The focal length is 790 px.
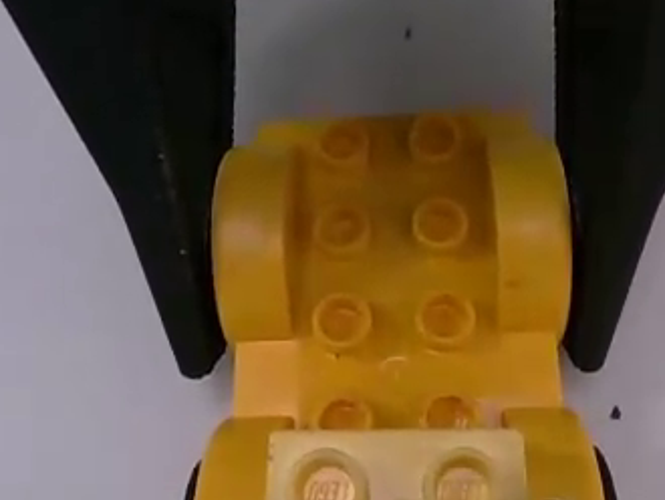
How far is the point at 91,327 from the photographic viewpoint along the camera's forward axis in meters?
0.155

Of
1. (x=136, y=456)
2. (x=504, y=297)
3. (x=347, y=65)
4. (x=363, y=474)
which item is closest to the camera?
(x=363, y=474)

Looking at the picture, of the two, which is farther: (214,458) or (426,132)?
(426,132)

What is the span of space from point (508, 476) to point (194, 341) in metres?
0.057

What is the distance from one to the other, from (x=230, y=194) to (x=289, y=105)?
0.170ft

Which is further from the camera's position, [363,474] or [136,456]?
[136,456]

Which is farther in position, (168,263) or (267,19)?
(267,19)

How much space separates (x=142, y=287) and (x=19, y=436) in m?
0.035

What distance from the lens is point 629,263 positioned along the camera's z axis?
117 millimetres

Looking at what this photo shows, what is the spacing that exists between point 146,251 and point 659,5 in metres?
0.079

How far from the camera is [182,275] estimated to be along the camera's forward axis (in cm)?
12.3

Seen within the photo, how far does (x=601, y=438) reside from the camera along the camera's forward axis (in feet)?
0.446

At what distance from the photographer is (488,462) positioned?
96 millimetres

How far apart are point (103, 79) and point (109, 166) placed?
13 mm

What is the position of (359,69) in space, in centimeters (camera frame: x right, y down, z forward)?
(0.6, -3.9, 17.2)

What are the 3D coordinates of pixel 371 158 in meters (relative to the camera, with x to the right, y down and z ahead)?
(0.007, -0.015, 0.134)

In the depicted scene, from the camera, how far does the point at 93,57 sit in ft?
0.342

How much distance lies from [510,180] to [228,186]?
44 millimetres

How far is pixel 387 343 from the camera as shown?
12.4 centimetres

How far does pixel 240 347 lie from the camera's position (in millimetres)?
127

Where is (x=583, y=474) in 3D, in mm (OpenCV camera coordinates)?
(34, 31, 105)

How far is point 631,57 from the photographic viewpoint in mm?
101

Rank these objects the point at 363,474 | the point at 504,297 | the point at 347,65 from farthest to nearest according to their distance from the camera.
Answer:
the point at 347,65 → the point at 504,297 → the point at 363,474
